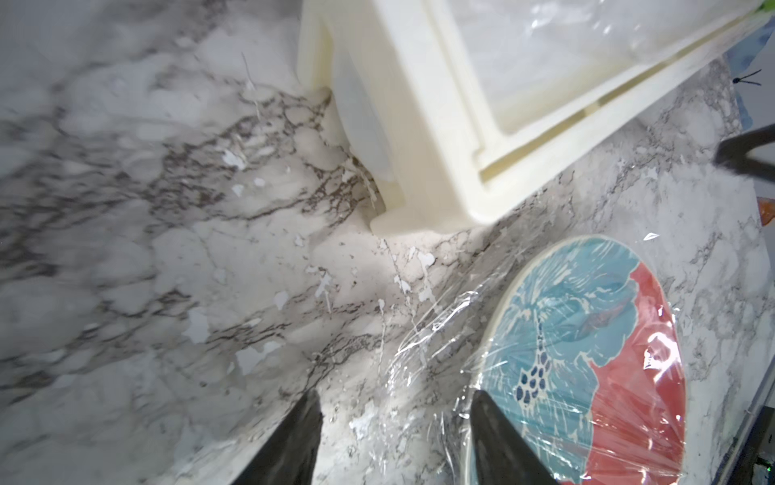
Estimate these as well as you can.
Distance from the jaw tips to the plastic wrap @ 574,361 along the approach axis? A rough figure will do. 3 inches
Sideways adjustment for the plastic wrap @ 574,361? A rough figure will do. Right by 5 inches
